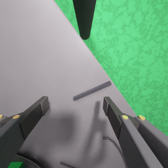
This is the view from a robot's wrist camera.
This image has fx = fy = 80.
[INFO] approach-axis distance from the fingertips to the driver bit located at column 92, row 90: 2.6 centimeters
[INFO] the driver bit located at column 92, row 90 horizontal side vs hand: right
